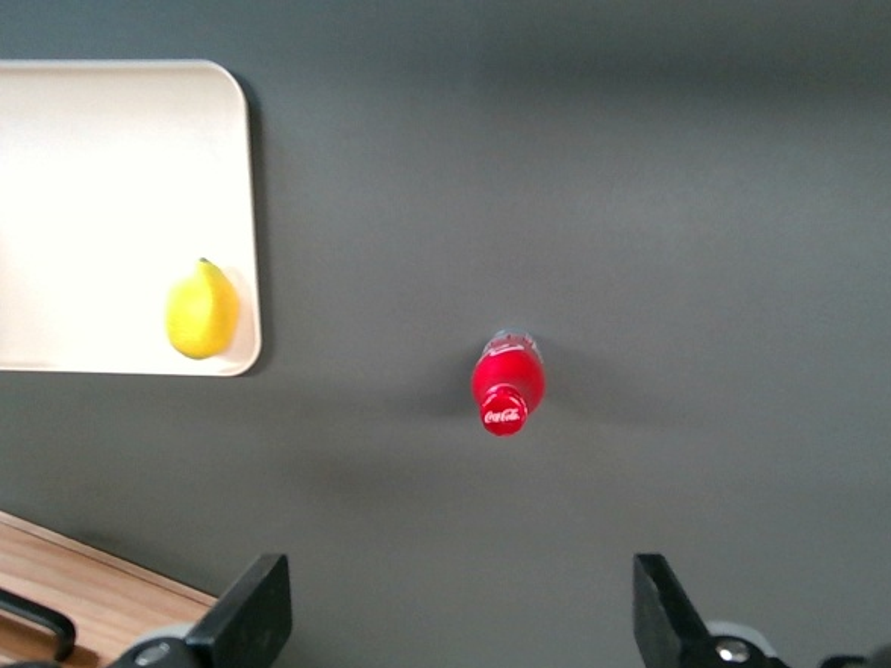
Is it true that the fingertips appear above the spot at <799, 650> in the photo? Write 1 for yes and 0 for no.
1.
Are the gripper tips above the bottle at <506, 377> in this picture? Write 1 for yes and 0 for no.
0.
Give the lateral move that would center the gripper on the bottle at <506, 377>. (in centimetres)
From here, 1.8 centimetres to the right.
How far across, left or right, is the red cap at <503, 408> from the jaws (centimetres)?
For the red cap at <503, 408>: 1.6 centimetres to the right.
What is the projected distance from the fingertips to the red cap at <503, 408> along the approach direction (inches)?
That'd be 7.2 inches.
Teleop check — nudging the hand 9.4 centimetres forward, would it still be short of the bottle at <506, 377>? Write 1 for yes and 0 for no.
1
